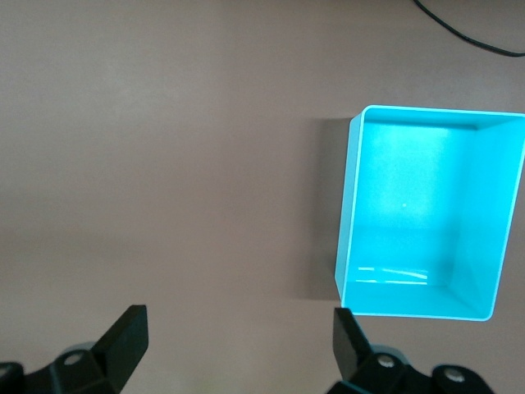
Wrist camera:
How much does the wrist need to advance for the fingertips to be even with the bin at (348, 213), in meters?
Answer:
Around 0.34 meters
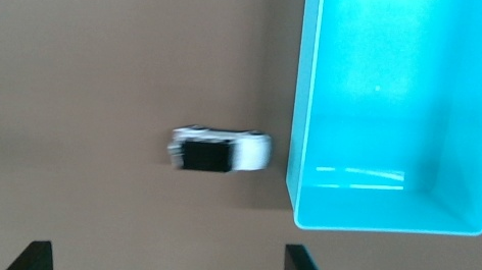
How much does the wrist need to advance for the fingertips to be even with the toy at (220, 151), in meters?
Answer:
Around 0.35 meters
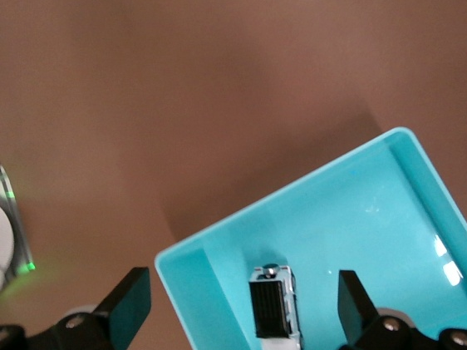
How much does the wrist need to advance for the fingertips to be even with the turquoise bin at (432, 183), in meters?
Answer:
Around 0.15 meters
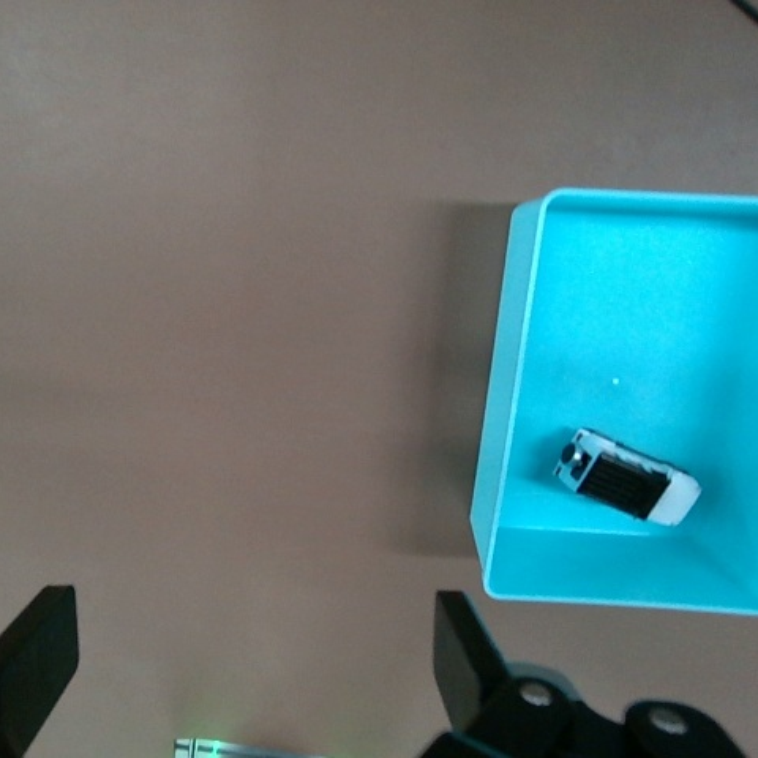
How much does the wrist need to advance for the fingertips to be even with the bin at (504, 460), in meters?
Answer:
Around 0.27 meters
